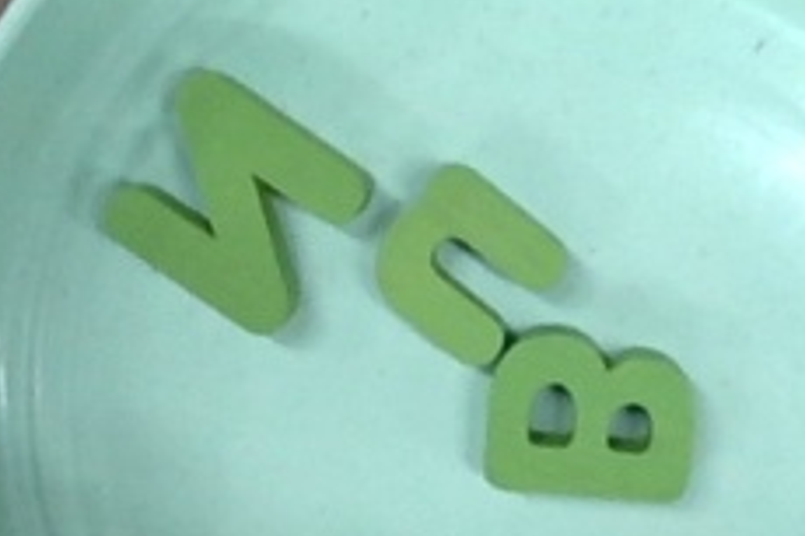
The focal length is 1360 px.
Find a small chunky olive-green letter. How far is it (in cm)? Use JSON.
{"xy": [463, 215], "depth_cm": 19.8}
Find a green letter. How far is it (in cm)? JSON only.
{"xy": [225, 253], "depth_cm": 20.2}
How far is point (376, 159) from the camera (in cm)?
20.6
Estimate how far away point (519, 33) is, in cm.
20.0
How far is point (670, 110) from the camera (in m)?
0.201
